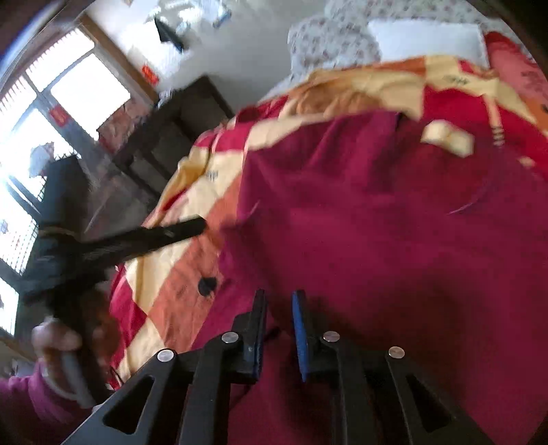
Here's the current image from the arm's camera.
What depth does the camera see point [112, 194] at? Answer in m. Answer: 1.72 meters
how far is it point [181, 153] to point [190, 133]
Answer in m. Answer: 0.25 meters
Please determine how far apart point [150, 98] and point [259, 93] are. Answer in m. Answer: 1.33 meters
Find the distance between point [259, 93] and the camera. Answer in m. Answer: 1.25 meters
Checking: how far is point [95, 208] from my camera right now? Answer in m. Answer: 1.59 meters
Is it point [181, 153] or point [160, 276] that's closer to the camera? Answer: point [160, 276]
